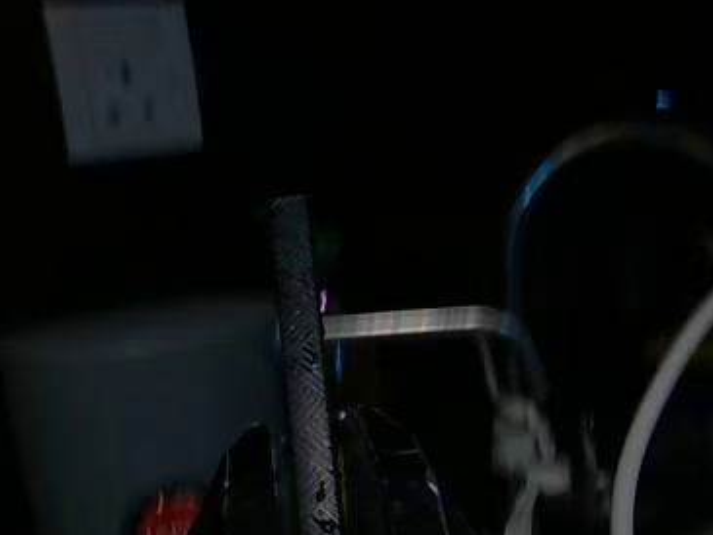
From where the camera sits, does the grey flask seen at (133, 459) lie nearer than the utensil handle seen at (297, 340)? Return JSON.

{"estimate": false}

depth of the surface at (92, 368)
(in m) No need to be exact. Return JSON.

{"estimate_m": 0.28}

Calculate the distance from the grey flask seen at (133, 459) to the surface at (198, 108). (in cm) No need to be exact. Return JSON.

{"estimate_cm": 23}

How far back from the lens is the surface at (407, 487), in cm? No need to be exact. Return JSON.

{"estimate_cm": 8}

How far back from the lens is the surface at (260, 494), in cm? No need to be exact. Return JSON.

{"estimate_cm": 9}

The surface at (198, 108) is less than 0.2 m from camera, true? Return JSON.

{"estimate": false}

